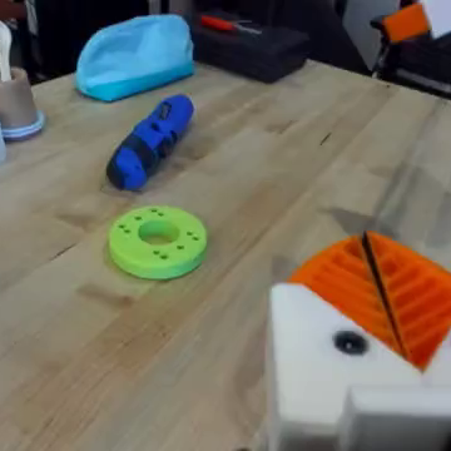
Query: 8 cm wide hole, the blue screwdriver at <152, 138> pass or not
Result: Yes
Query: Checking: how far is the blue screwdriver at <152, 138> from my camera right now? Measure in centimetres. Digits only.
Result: 52
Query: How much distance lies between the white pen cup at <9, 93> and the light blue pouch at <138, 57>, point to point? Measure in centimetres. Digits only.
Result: 23
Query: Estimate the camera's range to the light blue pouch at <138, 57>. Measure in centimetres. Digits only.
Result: 70
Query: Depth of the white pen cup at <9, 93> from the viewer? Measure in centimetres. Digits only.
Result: 53
